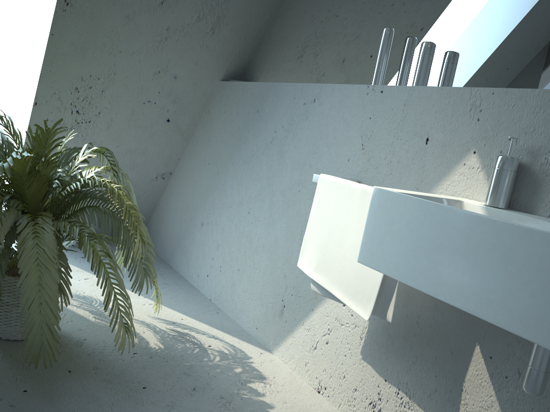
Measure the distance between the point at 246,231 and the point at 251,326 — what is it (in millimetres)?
474

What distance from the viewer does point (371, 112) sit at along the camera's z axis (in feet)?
6.09

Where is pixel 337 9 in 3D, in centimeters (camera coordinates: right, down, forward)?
(28, -90, 225)

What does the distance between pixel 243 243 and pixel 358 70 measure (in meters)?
1.02

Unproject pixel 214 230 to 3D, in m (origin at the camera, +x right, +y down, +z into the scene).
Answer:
(-0.34, 0.14, 2.81)

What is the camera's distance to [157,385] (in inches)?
71.2

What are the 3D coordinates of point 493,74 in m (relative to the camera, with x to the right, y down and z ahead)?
(0.70, -0.42, 1.58)

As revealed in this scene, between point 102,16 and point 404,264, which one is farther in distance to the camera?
point 102,16

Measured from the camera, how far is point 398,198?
46.9 inches

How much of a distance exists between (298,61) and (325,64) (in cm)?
23

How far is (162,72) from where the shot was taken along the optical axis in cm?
272

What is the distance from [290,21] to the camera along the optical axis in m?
2.55

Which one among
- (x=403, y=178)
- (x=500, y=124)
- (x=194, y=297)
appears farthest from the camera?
(x=194, y=297)

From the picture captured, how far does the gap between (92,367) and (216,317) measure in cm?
80

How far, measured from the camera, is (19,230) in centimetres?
165

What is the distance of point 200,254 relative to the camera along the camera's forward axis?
115 inches

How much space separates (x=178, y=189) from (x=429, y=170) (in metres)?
2.01

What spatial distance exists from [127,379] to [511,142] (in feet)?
4.96

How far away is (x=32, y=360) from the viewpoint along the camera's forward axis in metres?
1.60

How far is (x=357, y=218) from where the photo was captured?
158cm

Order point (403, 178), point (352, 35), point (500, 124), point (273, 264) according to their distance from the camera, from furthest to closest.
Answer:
point (273, 264) → point (352, 35) → point (403, 178) → point (500, 124)

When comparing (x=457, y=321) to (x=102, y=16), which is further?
(x=102, y=16)

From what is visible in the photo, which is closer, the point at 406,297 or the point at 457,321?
the point at 457,321
